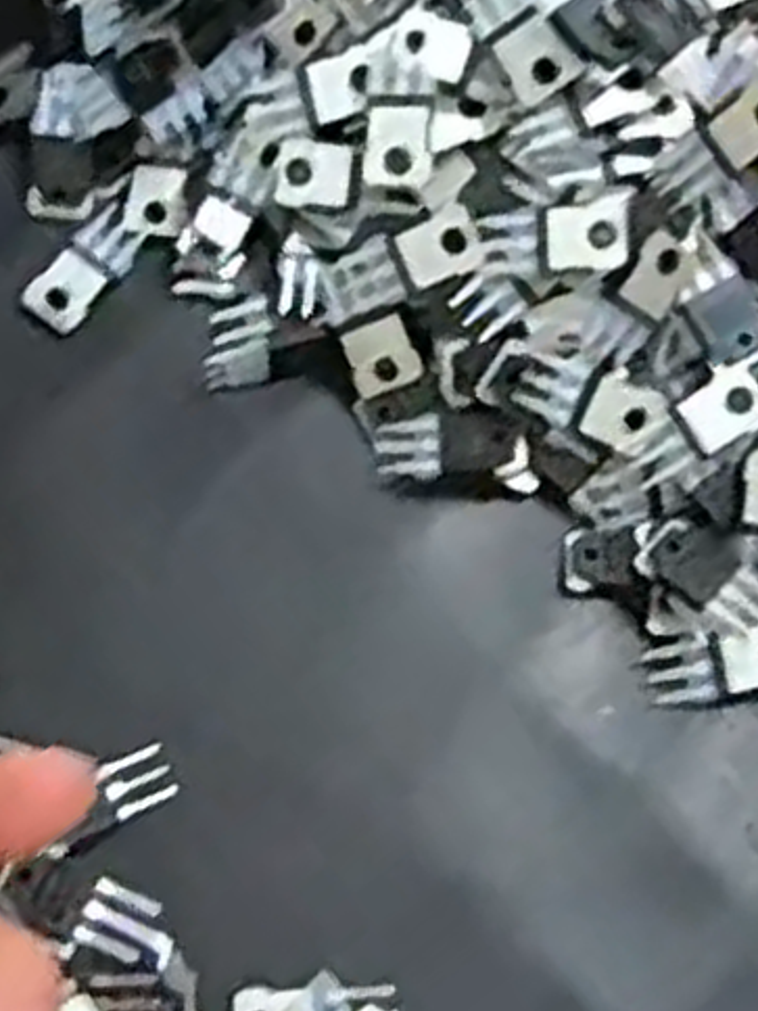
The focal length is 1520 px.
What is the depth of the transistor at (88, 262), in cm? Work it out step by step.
Opposite edges: (121, 209), (24, 313)
Actual size ≈ 3.6 cm
Size in pixels = √((121 - 24)² + (313 - 209)²) = 142 px
Distance from the camera = focal length × actual size / size in pixels = 1520 × 3.6 / 142 = 38.5 cm
